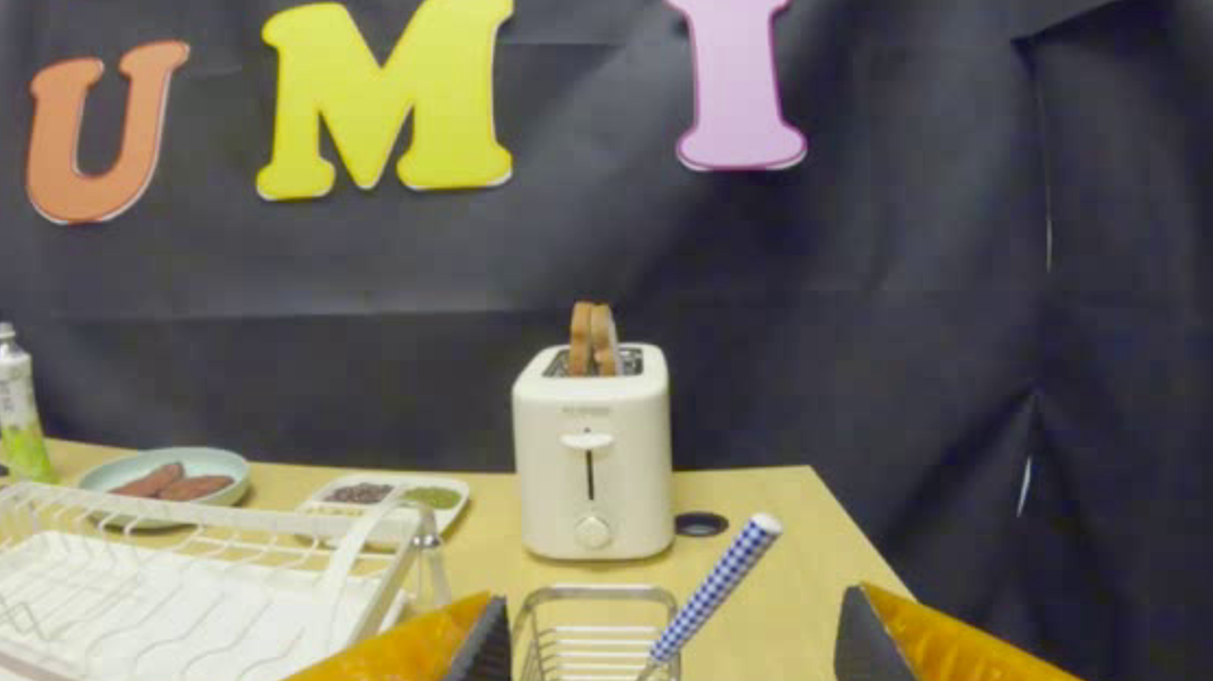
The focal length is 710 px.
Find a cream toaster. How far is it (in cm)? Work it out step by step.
Position in the image: (587, 413)
Endpoints: (516, 455), (671, 450)
Span in the image = √((671 − 516)² + (455 − 450)²) = 155 px
True span ≈ 11.9 cm
Depth = focal length × true span ÷ span in the image = 710 × 11.9 ÷ 155 = 54.5 cm
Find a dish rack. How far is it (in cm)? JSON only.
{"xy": [131, 638], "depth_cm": 29.5}
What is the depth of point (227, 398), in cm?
79.1
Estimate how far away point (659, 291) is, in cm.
86.3
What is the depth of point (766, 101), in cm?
85.0
